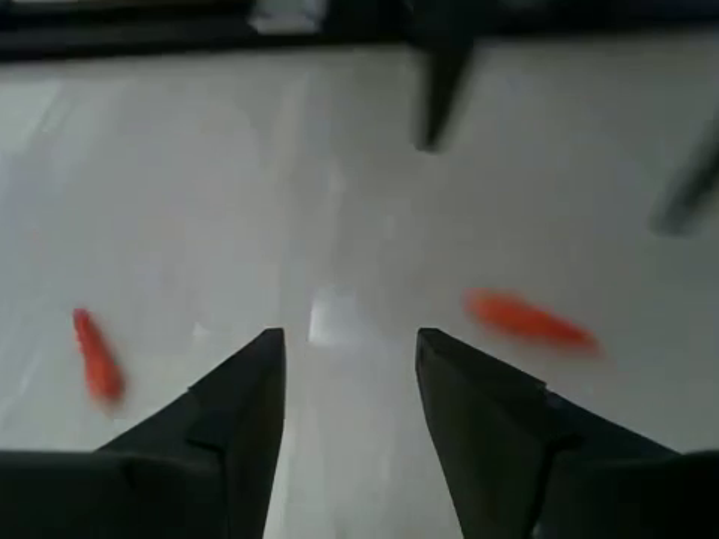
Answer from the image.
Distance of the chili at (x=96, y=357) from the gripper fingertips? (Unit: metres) 0.169 m
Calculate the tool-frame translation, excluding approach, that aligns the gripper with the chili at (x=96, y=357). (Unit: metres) 0.113 m to the left, then 0.062 m down
